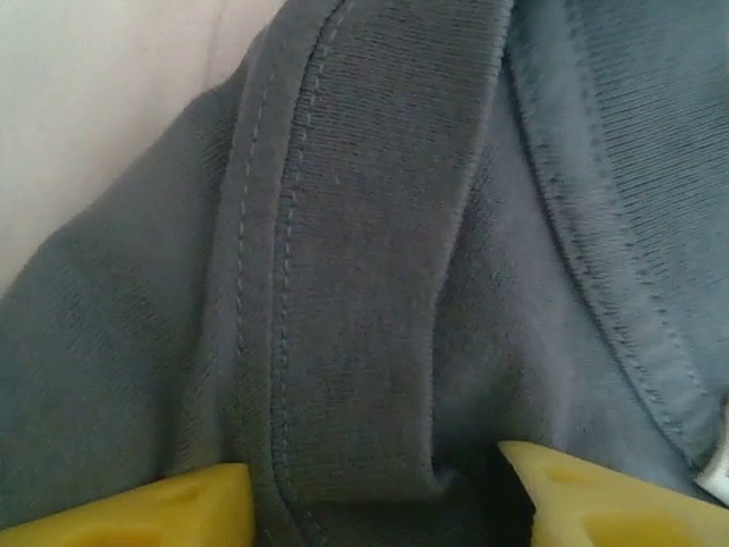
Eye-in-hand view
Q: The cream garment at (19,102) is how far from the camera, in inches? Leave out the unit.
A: 4.7
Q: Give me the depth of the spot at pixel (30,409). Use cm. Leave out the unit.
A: 7.6
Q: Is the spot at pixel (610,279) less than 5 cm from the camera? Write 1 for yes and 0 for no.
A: 0
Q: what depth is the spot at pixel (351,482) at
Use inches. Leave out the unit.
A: 3.3
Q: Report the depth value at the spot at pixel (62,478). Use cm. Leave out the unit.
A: 7.8
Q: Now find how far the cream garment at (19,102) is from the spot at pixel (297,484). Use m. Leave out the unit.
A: 0.092
